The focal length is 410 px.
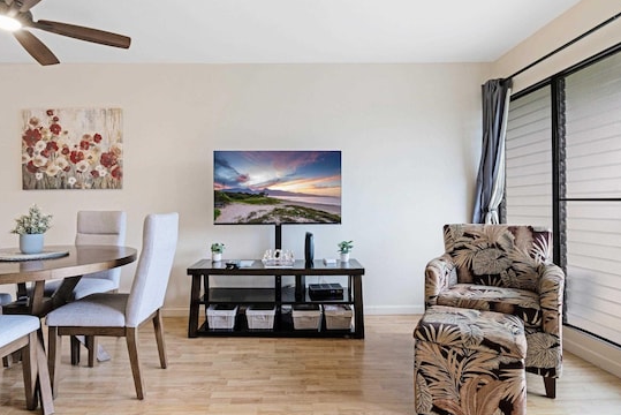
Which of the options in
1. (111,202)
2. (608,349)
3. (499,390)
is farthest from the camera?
(111,202)

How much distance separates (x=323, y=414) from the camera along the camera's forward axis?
2.02 m

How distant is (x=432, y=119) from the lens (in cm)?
388

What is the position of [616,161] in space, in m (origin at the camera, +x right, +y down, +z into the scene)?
(1.90, -0.28, 2.55)

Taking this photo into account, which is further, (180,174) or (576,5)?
(180,174)

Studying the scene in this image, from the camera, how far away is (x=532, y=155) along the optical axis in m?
3.39

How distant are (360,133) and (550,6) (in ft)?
5.62

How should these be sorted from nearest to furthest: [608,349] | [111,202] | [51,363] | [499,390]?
[499,390] → [51,363] → [608,349] → [111,202]

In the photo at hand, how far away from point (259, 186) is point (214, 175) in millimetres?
396

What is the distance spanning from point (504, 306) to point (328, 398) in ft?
3.59

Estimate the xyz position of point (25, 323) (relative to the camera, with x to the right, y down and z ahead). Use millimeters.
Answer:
(-1361, 554, 1922)

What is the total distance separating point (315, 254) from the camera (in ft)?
12.7

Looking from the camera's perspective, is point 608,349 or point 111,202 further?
point 111,202

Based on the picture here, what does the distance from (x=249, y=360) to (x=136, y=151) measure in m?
2.25

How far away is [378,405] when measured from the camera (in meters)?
2.12

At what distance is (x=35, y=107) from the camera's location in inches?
148

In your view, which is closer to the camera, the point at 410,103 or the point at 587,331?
the point at 587,331

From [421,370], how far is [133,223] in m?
2.94

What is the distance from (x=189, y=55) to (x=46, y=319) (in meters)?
2.50

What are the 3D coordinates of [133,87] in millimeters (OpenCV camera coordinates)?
(-1671, -1133, 3808)

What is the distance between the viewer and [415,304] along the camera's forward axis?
12.7ft

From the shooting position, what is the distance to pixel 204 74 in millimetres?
3833

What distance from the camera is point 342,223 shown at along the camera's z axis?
387 centimetres
